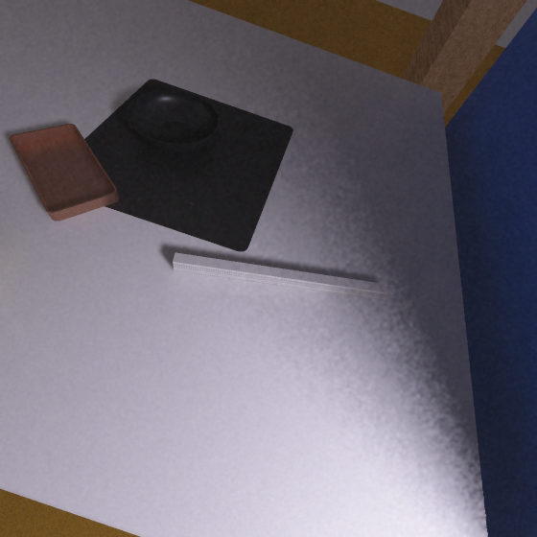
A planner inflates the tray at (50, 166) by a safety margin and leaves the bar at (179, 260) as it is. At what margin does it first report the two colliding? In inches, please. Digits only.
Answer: 4
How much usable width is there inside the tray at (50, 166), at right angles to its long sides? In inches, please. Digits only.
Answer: 3
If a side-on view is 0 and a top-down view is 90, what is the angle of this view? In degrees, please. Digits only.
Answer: 57
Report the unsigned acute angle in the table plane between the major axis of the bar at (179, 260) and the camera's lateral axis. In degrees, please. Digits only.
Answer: 3
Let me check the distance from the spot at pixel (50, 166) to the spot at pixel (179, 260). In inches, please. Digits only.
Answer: 8
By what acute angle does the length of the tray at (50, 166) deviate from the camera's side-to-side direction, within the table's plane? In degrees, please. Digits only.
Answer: 53
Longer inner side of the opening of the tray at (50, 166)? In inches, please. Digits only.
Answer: 5
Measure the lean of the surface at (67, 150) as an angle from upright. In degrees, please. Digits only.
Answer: 90
